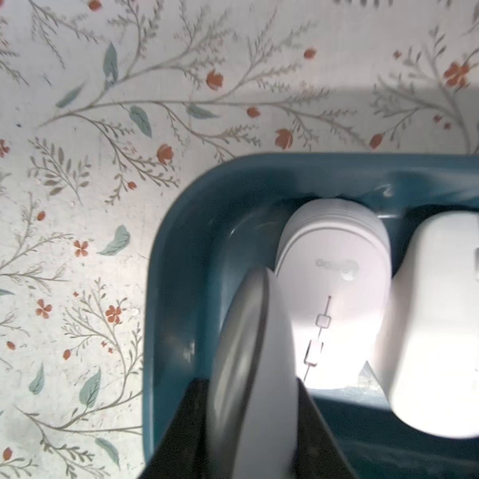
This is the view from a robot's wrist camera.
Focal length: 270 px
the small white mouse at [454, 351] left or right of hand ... Right
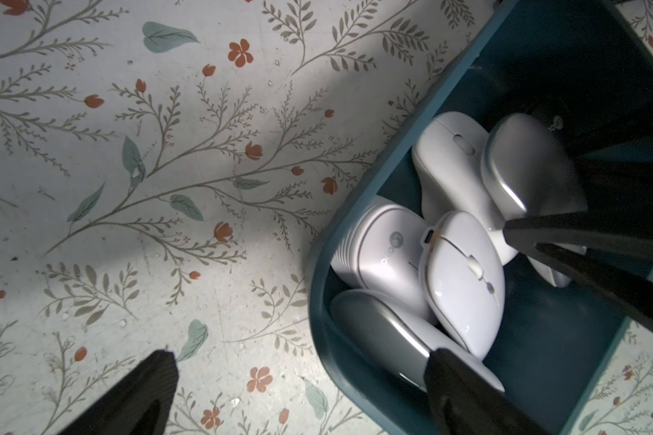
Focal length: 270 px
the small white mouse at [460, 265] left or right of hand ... Right
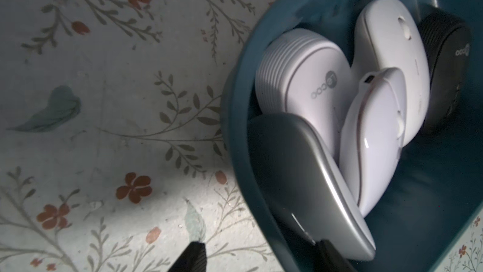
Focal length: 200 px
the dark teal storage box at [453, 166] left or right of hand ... Right
